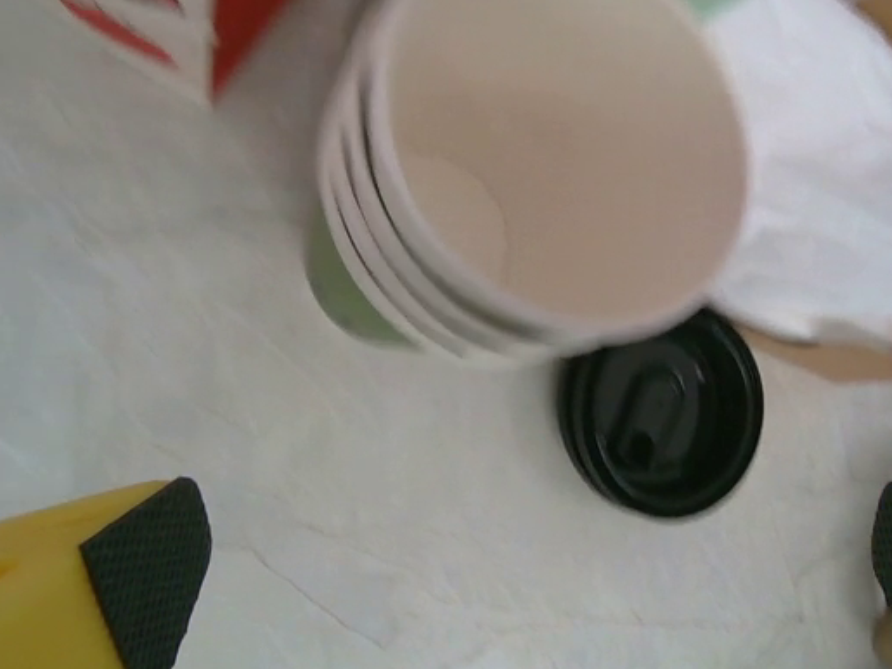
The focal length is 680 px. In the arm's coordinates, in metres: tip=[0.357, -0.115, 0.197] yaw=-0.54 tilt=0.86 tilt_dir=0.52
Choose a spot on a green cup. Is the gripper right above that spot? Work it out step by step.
Green cup: at (331, 281)
Spot straight below the gripper: (295, 478)
Error right in the picture: about -0.002 m
Error up in the picture: about 0.063 m
Picture right, in the arm's axes = (cos(yaw), sin(yaw)) = (cos(-0.54), sin(-0.54)) = (0.858, -0.514)
Picture up, in the arm's axes = (-sin(yaw), cos(yaw)) = (0.514, 0.858)
Move = error right * picture right + error up * picture up = -0.002 * (0.858, -0.514) + 0.063 * (0.514, 0.858) = (0.031, 0.055) m
New position = tip + move = (0.357, -0.115) + (0.031, 0.055) = (0.388, -0.060) m
Length of the move = sqrt(0.031^2 + 0.055^2) = 0.063 m
Lined up (within 0.02 m)? 0.063 >= 0.02, so no
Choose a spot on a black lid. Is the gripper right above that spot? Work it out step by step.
Black lid: at (659, 415)
Spot straight below the gripper: (295, 478)
Error right in the picture: about 0.144 m
Error up in the picture: about 0.024 m
Picture right, in the arm's axes = (cos(yaw), sin(yaw)) = (cos(-0.54), sin(-0.54)) = (0.858, -0.514)
Picture up, in the arm's axes = (-sin(yaw), cos(yaw)) = (0.514, 0.858)
Move = error right * picture right + error up * picture up = 0.144 * (0.858, -0.514) + 0.024 * (0.514, 0.858) = (0.136, -0.053) m
New position = tip + move = (0.357, -0.115) + (0.136, -0.053) = (0.493, -0.168) m
Length of the move = sqrt(0.136^2 + (-0.053)^2) = 0.146 m
Lined up (within 0.02 m)? 0.146 >= 0.02, so no
